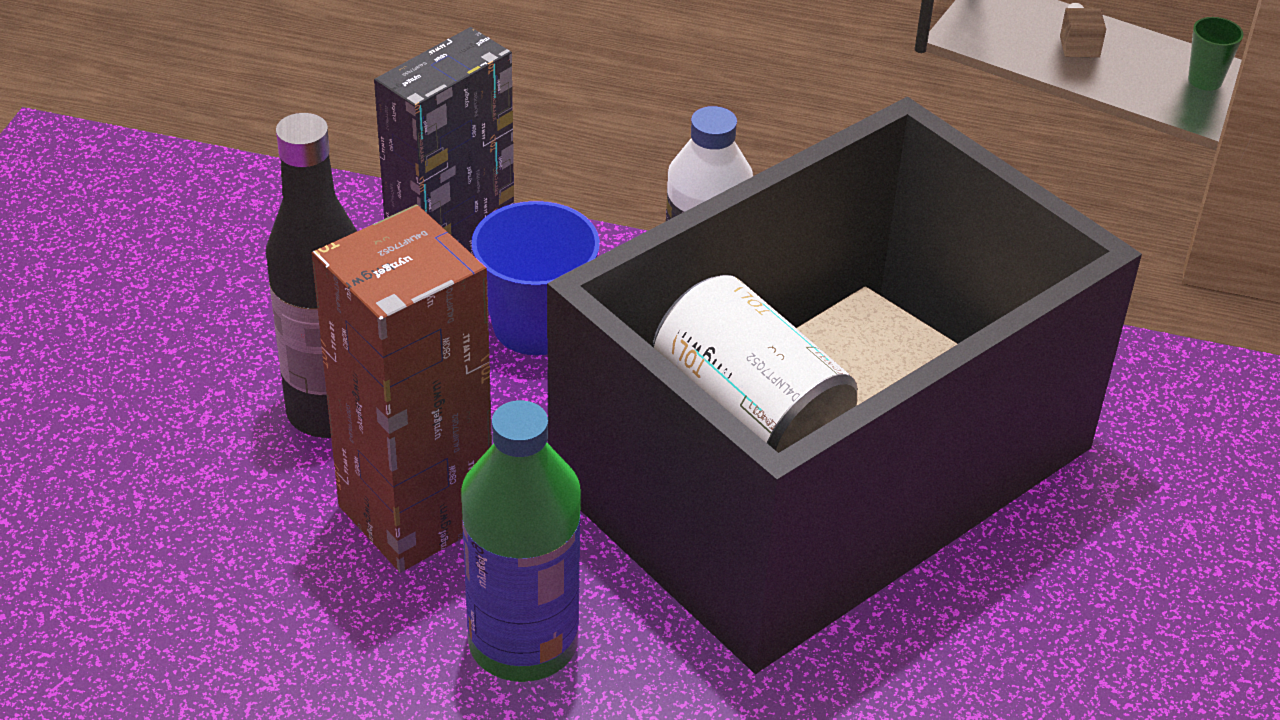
1. How far from the box near (448, 133) is the can near (753, 362)? No need to be exact. Tell me briefly.
Roughly 0.3 m.
2. Can you estimate how far point (755, 223) is from the bottle near (521, 550)? No need to be exact. Tell me briefly.
About 0.3 m.
3. Could you estimate how far the box near (448, 133) is from the camera? No need to be exact. Tell me briefly.
Approximately 1.4 m.
